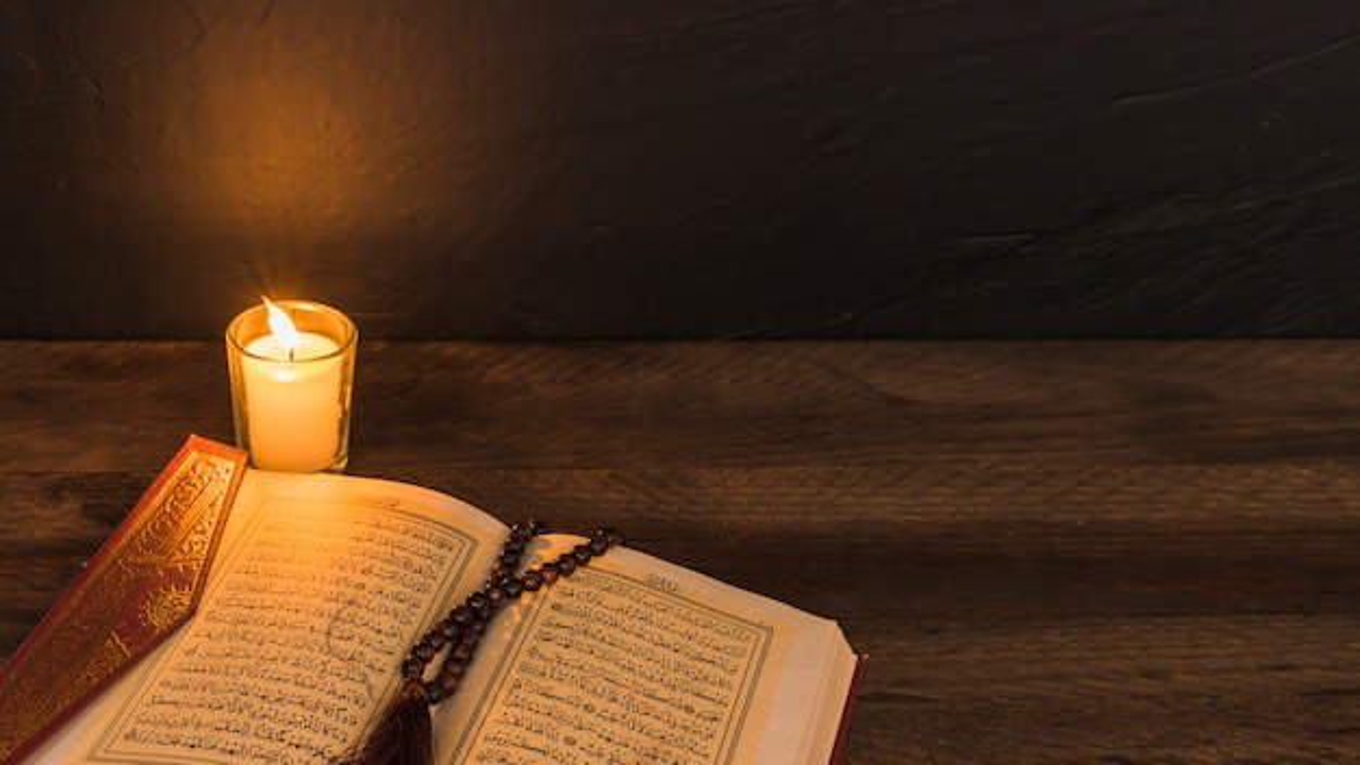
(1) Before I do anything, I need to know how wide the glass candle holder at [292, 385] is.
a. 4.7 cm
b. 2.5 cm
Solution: a
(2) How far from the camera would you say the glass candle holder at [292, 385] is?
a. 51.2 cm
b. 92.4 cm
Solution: b
